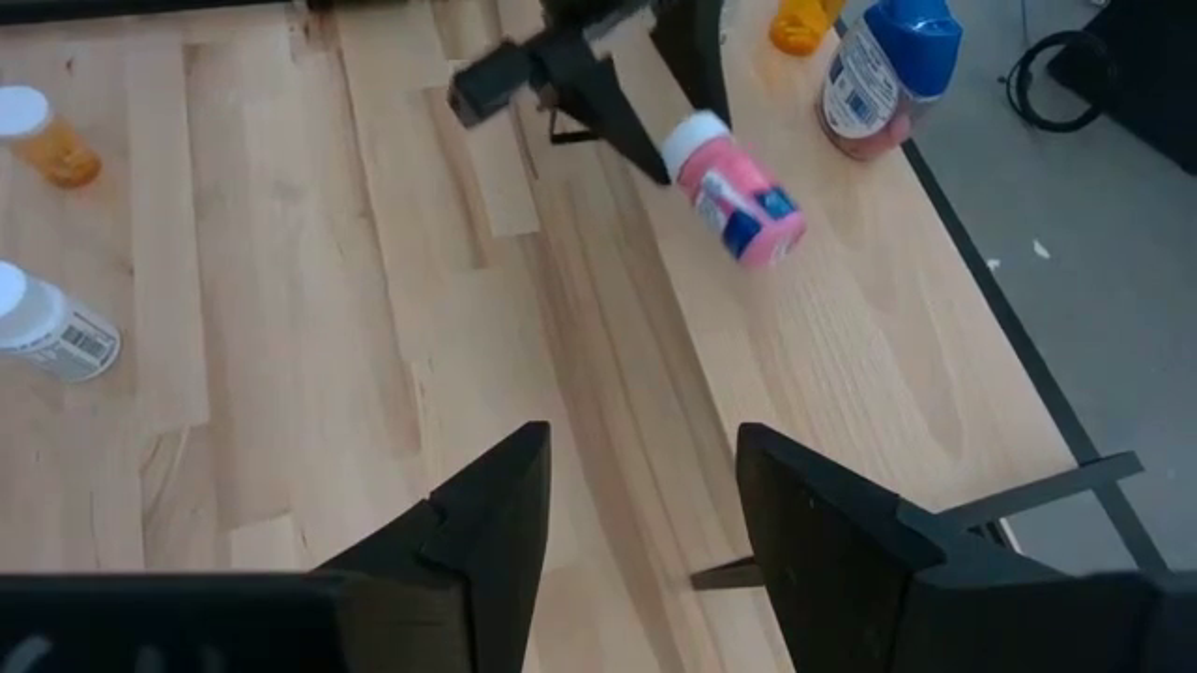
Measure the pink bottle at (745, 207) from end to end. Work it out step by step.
Actual size ≈ 8.5 cm
Endpoints: (677, 126), (785, 255)
Size in the image = √((785 − 677)² + (255 − 126)²) = 168 px
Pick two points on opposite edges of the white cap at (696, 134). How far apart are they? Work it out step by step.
Actual size ≈ 3.4 cm
Endpoints: (664, 162), (717, 118)
Size in the image = √((717 − 664)² + (162 − 118)²) = 69 px
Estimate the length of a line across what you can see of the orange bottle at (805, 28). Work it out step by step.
Actual size ≈ 4.1 cm
Endpoints: (771, 28), (831, 28)
Size in the image = 831 − 771 = 60 px
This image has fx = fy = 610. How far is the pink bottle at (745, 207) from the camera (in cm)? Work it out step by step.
Depth = focal length × actual size ÷ size in the image = 610 × 8.5 ÷ 168 = 30.9 cm
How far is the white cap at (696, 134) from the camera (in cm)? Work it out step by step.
Depth = focal length × actual size ÷ size in the image = 610 × 3.4 ÷ 69 = 30.1 cm
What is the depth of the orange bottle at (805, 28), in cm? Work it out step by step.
Depth = focal length × actual size ÷ size in the image = 610 × 4.1 ÷ 60 = 41.7 cm
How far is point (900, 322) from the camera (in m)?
0.365
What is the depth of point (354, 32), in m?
0.584
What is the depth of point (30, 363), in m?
0.429
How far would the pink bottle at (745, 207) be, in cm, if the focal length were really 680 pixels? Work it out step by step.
Depth = focal length × actual size ÷ size in the image = 680 × 8.5 ÷ 168 = 34.4 cm
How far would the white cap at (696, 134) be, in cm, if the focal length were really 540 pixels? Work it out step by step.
Depth = focal length × actual size ÷ size in the image = 540 × 3.4 ÷ 69 = 26.6 cm
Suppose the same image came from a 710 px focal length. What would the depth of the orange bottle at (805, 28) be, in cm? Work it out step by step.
Depth = focal length × actual size ÷ size in the image = 710 × 4.1 ÷ 60 = 48.5 cm
